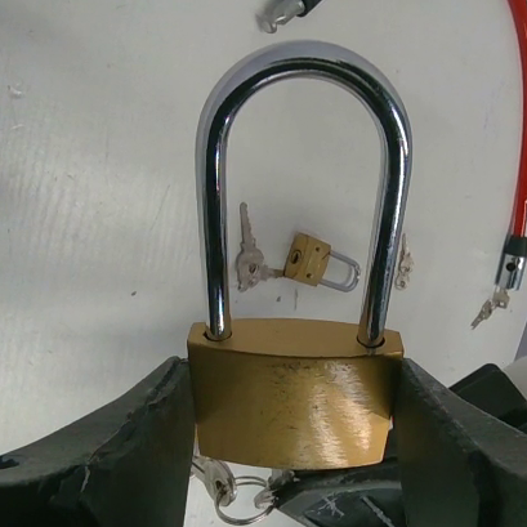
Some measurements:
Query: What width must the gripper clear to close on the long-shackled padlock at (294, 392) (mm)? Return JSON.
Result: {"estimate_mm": 44}
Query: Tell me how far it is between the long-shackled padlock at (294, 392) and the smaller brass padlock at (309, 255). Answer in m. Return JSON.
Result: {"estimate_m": 0.196}
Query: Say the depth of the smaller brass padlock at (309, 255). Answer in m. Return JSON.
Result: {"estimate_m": 0.321}
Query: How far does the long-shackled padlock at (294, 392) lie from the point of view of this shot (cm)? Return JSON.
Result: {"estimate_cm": 13.3}
